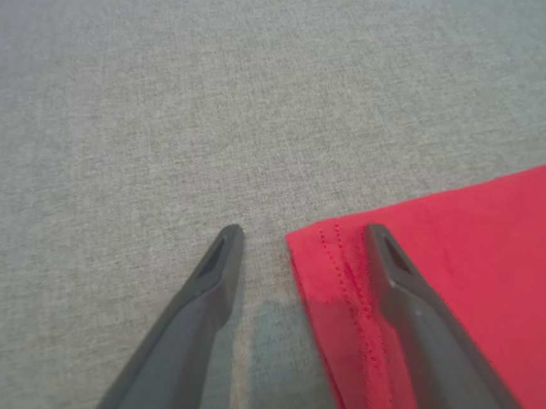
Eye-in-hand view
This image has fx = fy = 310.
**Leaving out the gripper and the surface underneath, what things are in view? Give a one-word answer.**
Cloth

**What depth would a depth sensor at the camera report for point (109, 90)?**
Depth: 0.152 m.

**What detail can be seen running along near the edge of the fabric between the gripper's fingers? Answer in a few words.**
A line of stitching

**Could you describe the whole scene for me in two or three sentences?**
Two dark gripper fingers reach in from the bottom of the view, with the corner of a red cloth between them. The cloth lies on a plain grey surface with a fine, woven-looking texture and extends out of view on the right.

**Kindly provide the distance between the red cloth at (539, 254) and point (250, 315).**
0.100 m

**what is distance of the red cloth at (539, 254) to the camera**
0.097 m or so.

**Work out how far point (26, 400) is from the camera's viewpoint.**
Depth: 0.102 m.

